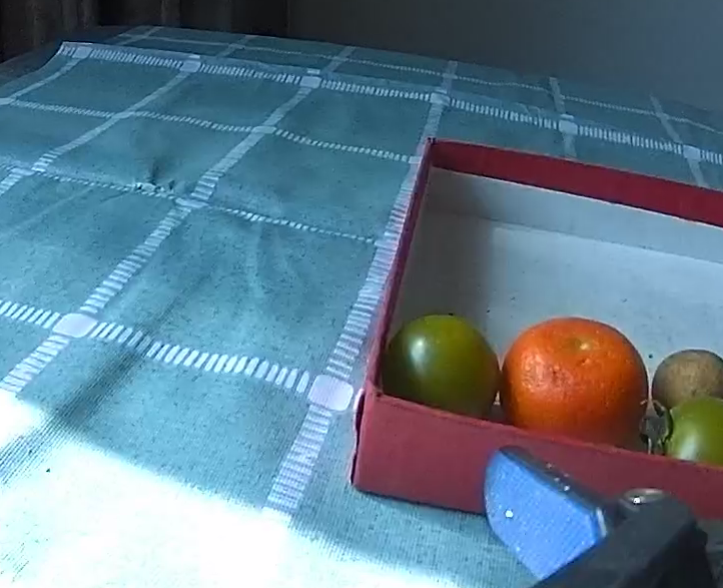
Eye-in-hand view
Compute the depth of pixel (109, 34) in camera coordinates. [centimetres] Estimated at 60.4 cm.
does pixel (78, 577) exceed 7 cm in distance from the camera Yes
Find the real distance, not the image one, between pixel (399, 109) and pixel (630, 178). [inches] They're about 7.4 in apart.
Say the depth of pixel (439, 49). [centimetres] Its depth is about 122.6 cm.
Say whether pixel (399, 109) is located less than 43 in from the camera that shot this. Yes
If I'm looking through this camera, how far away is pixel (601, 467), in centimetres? Somewhere near 17.1 cm.
